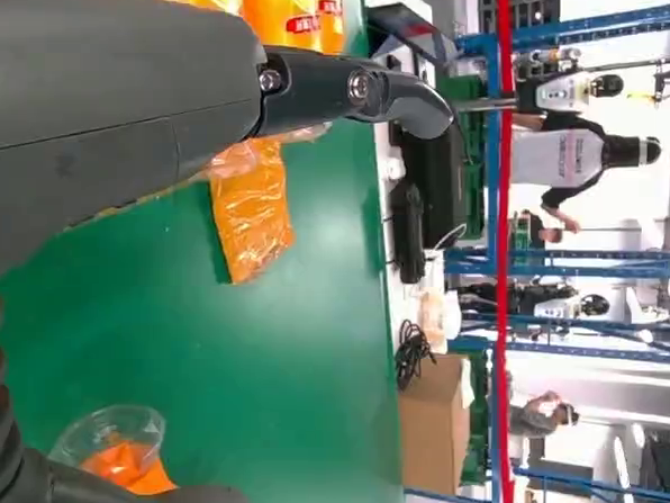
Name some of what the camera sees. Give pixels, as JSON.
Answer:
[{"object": "yellow sheet", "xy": [253, 206]}]

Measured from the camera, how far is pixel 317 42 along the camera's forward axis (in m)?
0.424

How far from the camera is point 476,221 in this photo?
2396 millimetres

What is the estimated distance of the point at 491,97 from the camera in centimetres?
203.0

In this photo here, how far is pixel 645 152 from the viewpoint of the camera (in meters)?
2.423

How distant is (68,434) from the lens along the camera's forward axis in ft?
0.927
